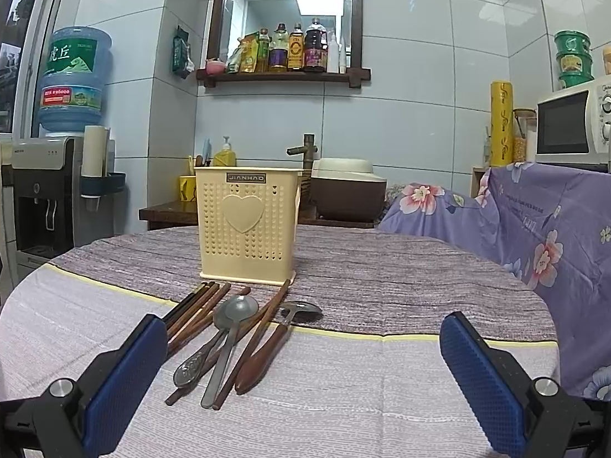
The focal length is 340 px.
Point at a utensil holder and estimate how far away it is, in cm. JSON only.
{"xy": [248, 224], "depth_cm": 44.2}
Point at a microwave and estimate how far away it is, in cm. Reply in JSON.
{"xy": [574, 128], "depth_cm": 74.9}
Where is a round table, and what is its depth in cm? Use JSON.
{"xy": [303, 443], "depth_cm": 17.1}
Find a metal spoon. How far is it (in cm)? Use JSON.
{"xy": [238, 311], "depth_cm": 33.2}
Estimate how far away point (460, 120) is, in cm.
137.3
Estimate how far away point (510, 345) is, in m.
0.28
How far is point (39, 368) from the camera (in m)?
0.20
